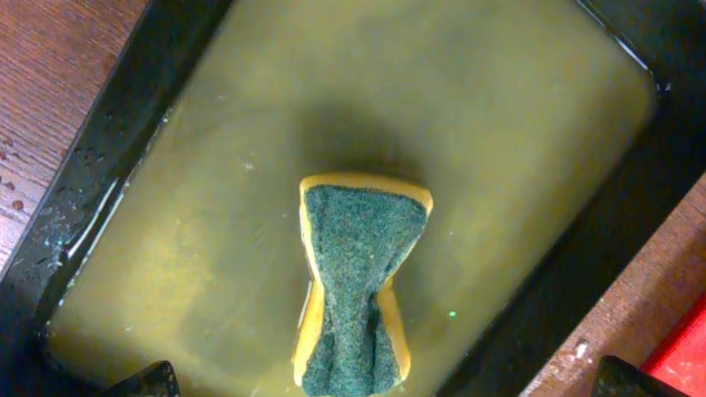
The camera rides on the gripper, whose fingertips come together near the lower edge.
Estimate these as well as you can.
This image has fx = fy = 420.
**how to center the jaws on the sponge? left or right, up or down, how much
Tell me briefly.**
About 0.009 meters left and 0.009 meters up.

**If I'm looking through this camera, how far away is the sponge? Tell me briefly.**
Roughly 0.162 meters from the viewpoint.

